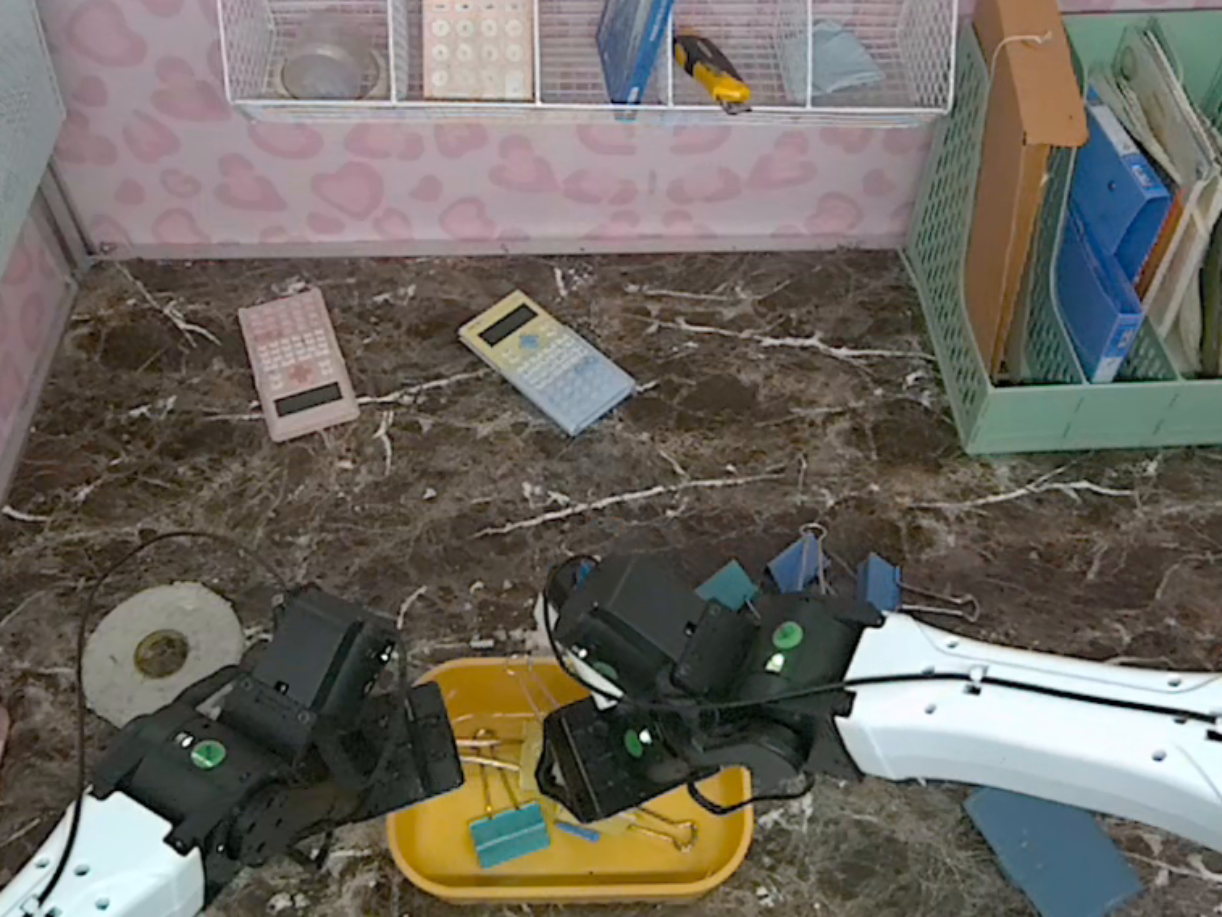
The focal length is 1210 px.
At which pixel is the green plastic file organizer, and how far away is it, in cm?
(1125, 231), 97.7 cm
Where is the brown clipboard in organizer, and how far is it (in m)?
(1027, 97), 0.856 m
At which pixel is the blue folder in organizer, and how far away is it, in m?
(1113, 205), 0.989 m
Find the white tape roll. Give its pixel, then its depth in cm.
(147, 646), 95.4 cm
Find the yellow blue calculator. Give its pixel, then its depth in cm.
(517, 333), 114.7 cm
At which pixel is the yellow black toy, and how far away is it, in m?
(715, 73), 0.947 m
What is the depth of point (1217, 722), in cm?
47.1
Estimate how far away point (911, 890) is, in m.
0.837
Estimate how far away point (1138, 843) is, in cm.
85.5
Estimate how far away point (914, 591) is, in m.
0.978
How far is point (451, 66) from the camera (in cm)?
97.0
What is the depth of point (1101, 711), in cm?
49.3
